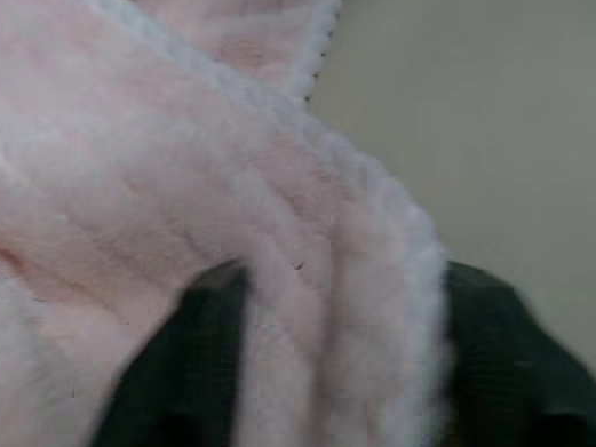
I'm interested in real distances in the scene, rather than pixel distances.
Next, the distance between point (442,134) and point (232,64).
6.1 centimeters
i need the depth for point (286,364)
8.9 centimeters
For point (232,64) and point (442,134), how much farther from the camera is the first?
2.2 centimeters
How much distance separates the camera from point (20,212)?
9.8 centimeters
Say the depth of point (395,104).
11.1 centimeters
